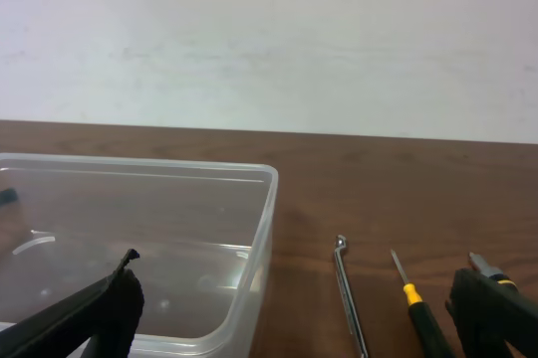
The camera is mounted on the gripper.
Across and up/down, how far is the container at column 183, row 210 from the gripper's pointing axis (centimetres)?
left 11.8, then down 10.4
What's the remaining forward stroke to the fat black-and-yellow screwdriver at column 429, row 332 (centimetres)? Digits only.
10.7
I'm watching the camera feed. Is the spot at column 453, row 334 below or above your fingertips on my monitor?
Below
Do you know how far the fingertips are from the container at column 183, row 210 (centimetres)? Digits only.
27.6
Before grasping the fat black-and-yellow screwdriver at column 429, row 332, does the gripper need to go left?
No
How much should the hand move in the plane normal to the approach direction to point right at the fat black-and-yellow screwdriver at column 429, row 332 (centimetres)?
right 10.6, then down 14.3
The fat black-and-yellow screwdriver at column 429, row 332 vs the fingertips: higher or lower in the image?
Lower
